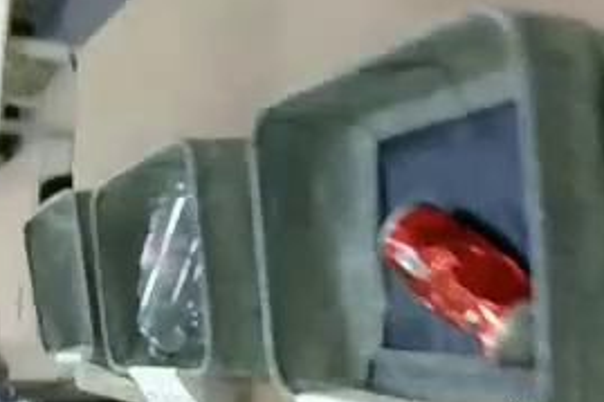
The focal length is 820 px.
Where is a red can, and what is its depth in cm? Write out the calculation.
Location: (452, 268)
Opposite edges: (432, 313), (493, 238)
Span in pixels = sqrt((493 - 432)^2 + (313 - 238)^2) = 97 px
Physical span: about 6.2 cm
Distance = focal length * physical span / span in pixels = 820 * 6.2 / 97 = 52.4 cm
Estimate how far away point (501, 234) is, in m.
0.511
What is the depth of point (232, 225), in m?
0.734
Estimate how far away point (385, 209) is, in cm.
62.5
